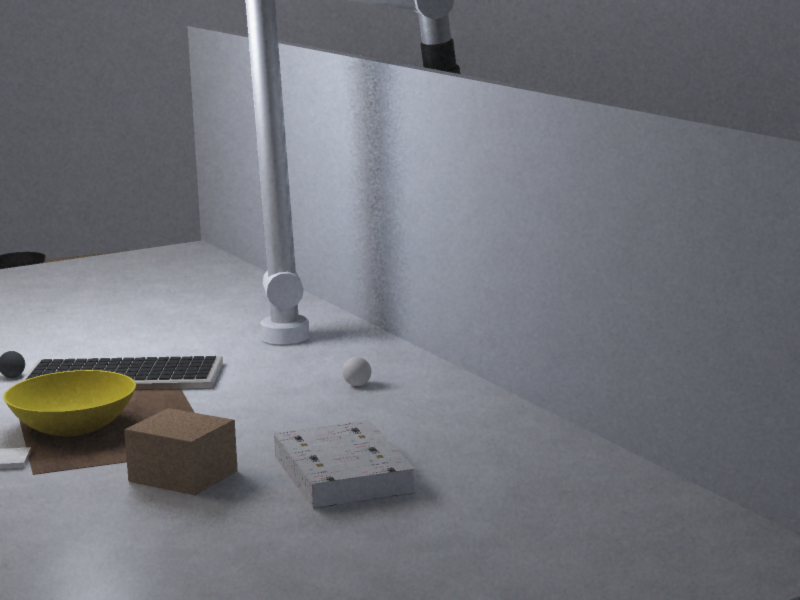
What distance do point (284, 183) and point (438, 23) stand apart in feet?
1.183

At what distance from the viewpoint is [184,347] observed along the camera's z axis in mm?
2638

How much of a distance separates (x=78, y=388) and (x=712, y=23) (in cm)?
237.3

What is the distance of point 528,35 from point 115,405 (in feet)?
7.978

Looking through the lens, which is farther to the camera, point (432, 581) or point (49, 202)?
point (49, 202)

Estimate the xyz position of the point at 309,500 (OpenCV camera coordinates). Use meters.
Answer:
(-0.113, 0.250, 1.963)

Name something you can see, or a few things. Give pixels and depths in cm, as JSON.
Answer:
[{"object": "bowl", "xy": [70, 397], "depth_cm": 233.0}, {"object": "ball", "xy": [356, 371], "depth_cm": 238.8}]

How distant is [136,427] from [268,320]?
2.093 ft

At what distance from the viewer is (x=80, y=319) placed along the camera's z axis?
2.826 m

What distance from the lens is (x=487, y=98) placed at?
7.528 ft

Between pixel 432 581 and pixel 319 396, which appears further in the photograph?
pixel 319 396

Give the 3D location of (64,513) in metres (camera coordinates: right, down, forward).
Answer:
(-0.418, 0.266, 1.960)

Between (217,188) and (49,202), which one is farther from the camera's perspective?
(49,202)

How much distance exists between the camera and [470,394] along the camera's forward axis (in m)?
2.359

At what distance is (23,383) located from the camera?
90.55 inches

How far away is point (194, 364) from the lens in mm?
2488

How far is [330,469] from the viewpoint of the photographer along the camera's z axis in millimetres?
1986

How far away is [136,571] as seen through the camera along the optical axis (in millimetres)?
1790
